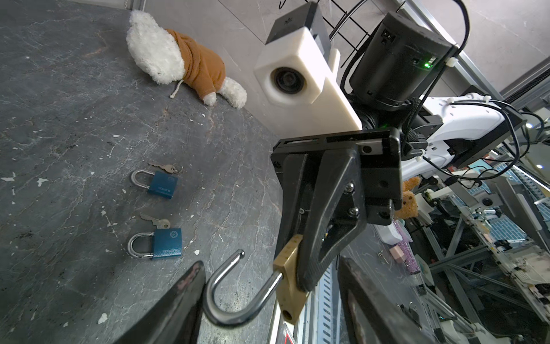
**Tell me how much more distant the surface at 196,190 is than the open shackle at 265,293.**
About 26.7 cm.

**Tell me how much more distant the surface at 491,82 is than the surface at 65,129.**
About 23.8 cm.

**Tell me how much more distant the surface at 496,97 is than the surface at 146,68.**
About 10.4 cm.

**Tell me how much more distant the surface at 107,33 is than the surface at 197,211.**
About 12.9 cm.

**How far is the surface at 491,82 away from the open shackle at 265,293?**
About 77.7 cm, straight-line.

